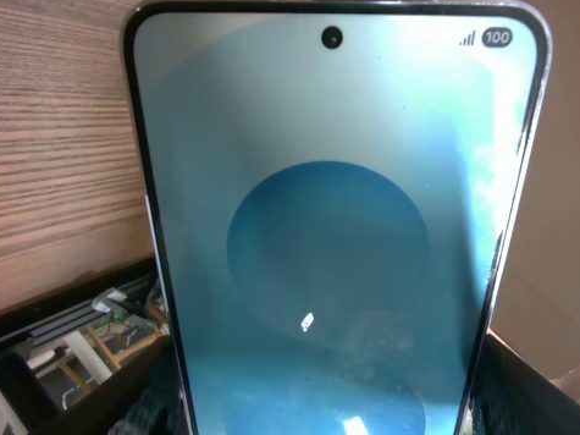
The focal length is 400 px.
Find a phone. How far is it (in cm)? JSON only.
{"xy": [337, 115], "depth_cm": 6.9}
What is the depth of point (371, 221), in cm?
7.7
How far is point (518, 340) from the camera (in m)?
0.911
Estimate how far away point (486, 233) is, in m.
0.077
